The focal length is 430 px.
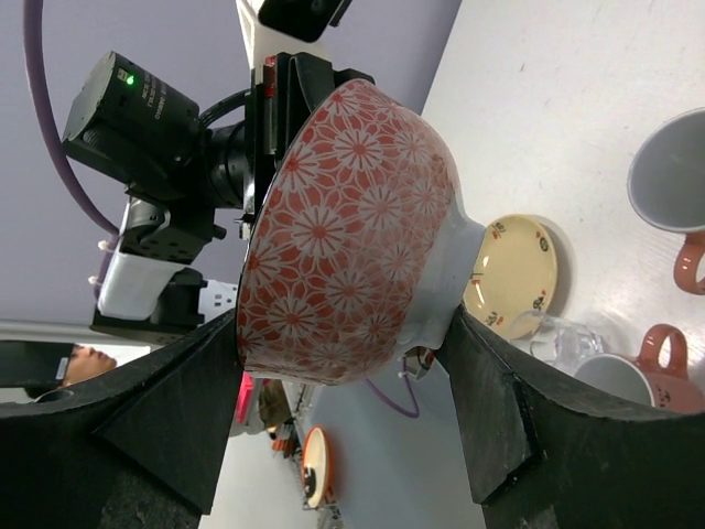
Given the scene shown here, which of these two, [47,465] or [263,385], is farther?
[263,385]

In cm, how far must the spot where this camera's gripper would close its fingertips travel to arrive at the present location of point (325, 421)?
89.3

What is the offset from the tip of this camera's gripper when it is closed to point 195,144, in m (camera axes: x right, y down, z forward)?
(-0.097, -0.091, 0.118)

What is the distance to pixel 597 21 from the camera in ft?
1.569

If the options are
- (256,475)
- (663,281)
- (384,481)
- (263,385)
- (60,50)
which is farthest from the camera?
(256,475)

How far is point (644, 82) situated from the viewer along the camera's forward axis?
0.418 metres

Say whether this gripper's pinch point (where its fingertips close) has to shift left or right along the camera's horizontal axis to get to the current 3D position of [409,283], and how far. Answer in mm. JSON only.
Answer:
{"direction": "right", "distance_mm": 19}

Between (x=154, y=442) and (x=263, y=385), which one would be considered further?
(x=263, y=385)

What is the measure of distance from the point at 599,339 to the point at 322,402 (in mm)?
710

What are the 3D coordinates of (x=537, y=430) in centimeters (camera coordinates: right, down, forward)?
(2.9, 2.8, 7.0)

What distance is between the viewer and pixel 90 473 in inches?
2.52

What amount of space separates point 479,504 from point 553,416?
0.174 ft

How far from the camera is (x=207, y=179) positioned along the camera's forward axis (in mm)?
277

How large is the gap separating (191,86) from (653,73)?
2.009 ft

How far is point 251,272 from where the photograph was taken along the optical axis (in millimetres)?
114

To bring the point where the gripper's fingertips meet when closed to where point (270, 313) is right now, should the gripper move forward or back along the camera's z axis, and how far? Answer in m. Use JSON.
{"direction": "back", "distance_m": 0.031}

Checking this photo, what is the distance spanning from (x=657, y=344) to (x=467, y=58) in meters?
0.543

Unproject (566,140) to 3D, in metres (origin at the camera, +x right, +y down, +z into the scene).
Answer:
(0.236, -0.139, 0.492)

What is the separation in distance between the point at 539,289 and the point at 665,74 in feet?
0.787

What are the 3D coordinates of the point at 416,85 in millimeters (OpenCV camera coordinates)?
(103, -328, 801)

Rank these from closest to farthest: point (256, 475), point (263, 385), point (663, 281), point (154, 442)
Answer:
1. point (154, 442)
2. point (663, 281)
3. point (263, 385)
4. point (256, 475)

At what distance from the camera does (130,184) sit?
277 millimetres

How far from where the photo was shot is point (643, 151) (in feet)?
0.999

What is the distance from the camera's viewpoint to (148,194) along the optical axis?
286 millimetres

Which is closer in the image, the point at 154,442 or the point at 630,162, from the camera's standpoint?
the point at 154,442

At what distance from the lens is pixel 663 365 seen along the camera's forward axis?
1.156ft

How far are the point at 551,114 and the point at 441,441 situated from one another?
1.488 ft
